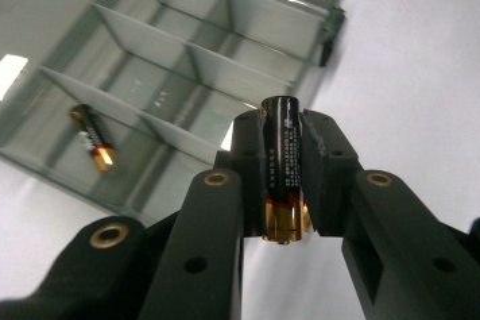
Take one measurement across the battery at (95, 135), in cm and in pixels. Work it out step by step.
Physical span ~ 1.4 cm
Edges: (82, 142), (105, 132)
Span in pixels = sqrt((105 - 82)**2 + (142 - 132)**2) = 25 px
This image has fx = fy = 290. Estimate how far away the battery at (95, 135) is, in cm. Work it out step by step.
Distance = focal length * physical span / span in pixels = 290 * 1.4 / 25 = 16.2 cm
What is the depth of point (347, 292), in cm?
16.5
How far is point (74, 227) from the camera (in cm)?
17.2
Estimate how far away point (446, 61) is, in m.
0.22
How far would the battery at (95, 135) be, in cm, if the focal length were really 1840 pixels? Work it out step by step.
Distance = focal length * physical span / span in pixels = 1840 * 1.4 / 25 = 103.0 cm
